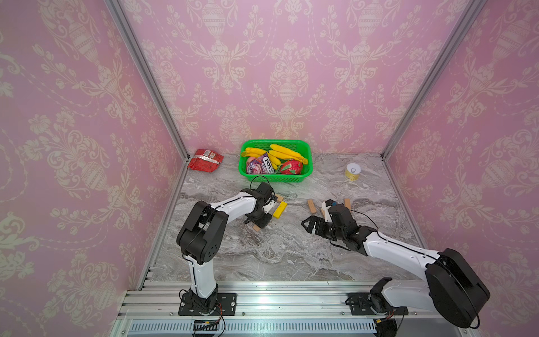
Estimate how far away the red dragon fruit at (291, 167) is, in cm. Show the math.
True size ≈ 12.2 cm
Edges: (279, 167), (303, 167)
Apparent size = 303 − 279 = 24 px
Focal length ≈ 210 px
Depth = focal length × true size ÷ apparent size = 210 × 12.2 ÷ 24 = 106.8 cm
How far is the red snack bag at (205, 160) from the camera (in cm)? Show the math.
True size ≈ 12.6 cm
Edges: (203, 171), (207, 150)
Apparent size = √((207 − 203)² + (171 − 150)²) = 21 px
Depth = focal length × true size ÷ apparent size = 210 × 12.6 ÷ 21 = 126.0 cm
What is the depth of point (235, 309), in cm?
74.4
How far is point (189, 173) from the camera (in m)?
1.16
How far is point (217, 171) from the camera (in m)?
1.17
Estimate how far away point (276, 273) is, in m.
0.83
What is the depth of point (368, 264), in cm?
84.6
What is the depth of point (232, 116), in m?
1.06
